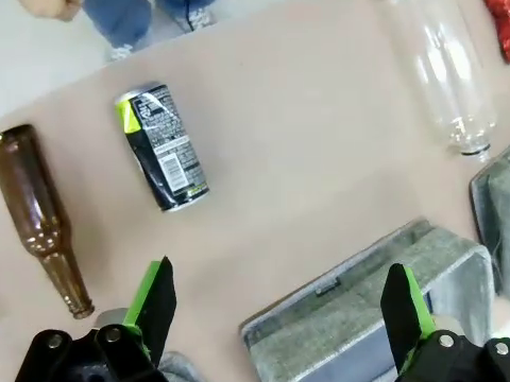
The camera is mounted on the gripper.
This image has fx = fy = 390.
How much jaw opening does the dark can at (152, 125) require (m)?
Answer:
0.05 meters
What's the z-distance of the brown bottle at (24, 179) from the camera (m)?
Answer:
0.30 meters
Work out how long the dark can at (152, 125) is. Answer in m.
Answer:
0.12 meters
Please report the distance between the lens and the dark can at (152, 125). Answer in m.
Answer:
0.33 meters
